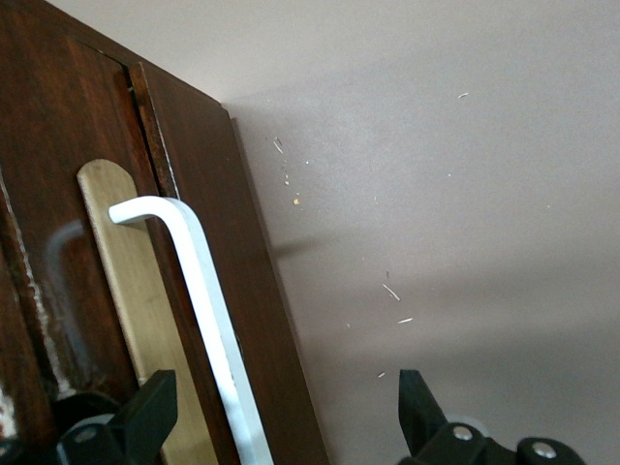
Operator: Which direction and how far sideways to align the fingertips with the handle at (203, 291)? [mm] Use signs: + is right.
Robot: -31
